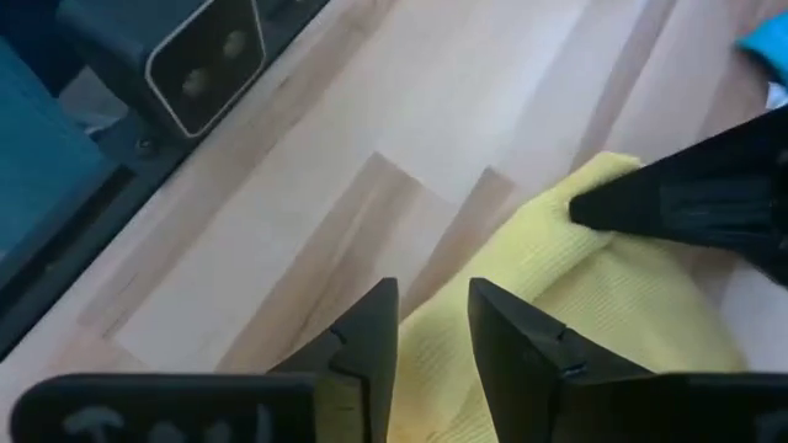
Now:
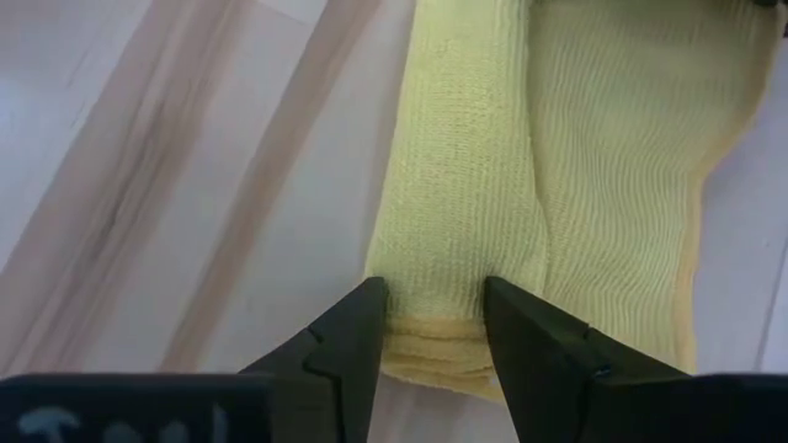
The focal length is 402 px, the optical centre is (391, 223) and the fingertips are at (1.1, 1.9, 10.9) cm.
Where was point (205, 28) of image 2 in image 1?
[386, 202]
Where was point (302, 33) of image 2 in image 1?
[449, 213]
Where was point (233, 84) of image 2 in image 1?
[397, 245]
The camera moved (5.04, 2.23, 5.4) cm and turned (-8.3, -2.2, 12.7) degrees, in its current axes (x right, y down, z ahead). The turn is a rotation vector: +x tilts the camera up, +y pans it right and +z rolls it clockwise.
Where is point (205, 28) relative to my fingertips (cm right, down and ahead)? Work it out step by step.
In image 1: (386, 202)
Lens distortion: small
Corrected for the turn = (386, 202) rotated by (8.3, 2.2, -12.7) degrees = (390, 143)
Parallax in x = 390 - 205 = 185 px
Pixels from centre = 390 - 391 = -1 px
Depth = (focal length * move right - pixels from centre * move ahead) / parallax = (402 * 5.04 - (-1) * 5.4) / 185 = (2026.08 - (-5.4)) / 185 = 2031.48 / 185 = 11.0 cm
Right of the camera = (x - centre x) * depth / focal length = (205 - 391) * 11.0 / 402 = -5.1 cm
Down from the camera = (y - centre y) * depth / focal length = (28 - 223) * 11.0 / 402 = -5.3 cm
Offset = (right, down, depth) - fingertips = (-5.1, -5.3, 11.0) - (1.1, 1.9, 10.9) = (-6.2, -7.2, 0.1) cm
Between the fingers? no
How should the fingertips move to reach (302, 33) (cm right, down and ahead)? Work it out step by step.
In image 1: (449, 213)
Lens distortion: small
Corrected for the turn = (449, 213) rotated by (8.3, 2.2, -12.7) degrees = (456, 140)
Parallax in x = 456 - 302 = 154 px
Pixels from centre = 456 - 391 = 65 px
Depth = (focal length * move right - pixels from centre * move ahead) / parallax = (402 * 5.04 - 65 * 5.4) / 154 = (2026.08 - 351) / 154 = 1675.08 / 154 = 10.9 cm
Right of the camera = (x - centre x) * depth / focal length = (302 - 391) * 10.9 / 402 = -2.4 cm
Down from the camera = (y - centre y) * depth / focal length = (33 - 223) * 10.9 / 402 = -5.2 cm
Offset = (right, down, depth) - fingertips = (-2.4, -5.2, 10.9) - (1.1, 1.9, 10.9) = (-3.5, -7.1, 0.0) cm
Between the fingers? no
